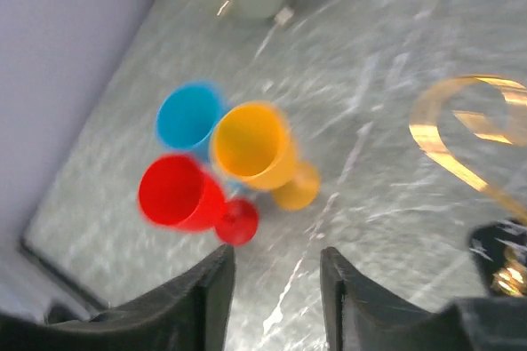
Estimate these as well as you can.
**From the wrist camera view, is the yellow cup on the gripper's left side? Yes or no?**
Yes.

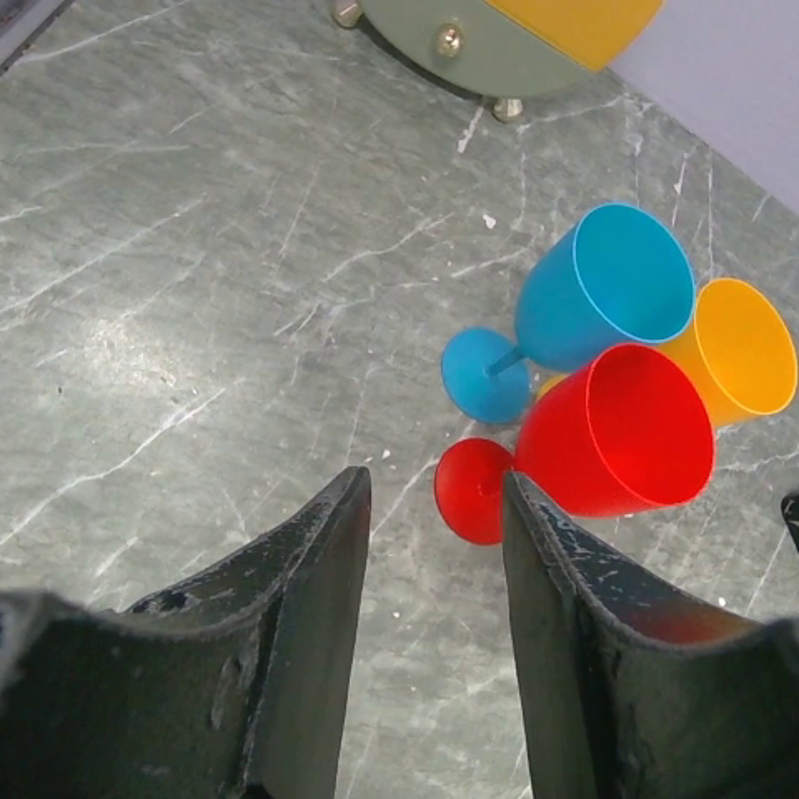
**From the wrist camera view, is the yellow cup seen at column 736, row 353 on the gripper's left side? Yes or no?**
No.

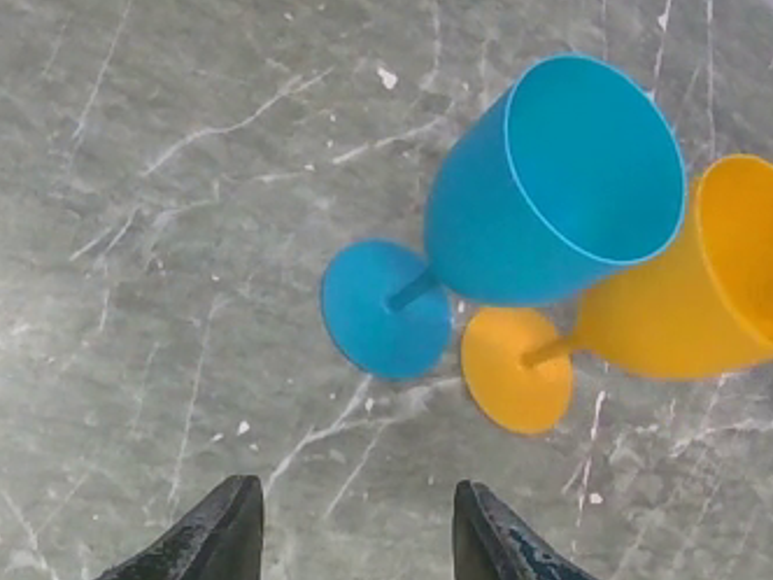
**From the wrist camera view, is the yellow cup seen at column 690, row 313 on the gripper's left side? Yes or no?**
No.

